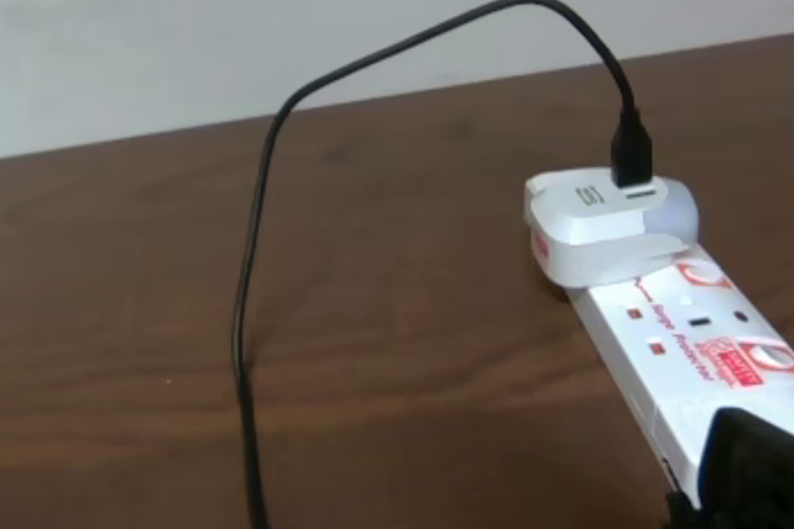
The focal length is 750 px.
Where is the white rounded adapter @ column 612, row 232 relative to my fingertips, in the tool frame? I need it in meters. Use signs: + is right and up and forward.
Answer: [0.131, -0.068, 0.219]
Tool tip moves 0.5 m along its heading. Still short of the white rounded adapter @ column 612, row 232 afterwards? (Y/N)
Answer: N
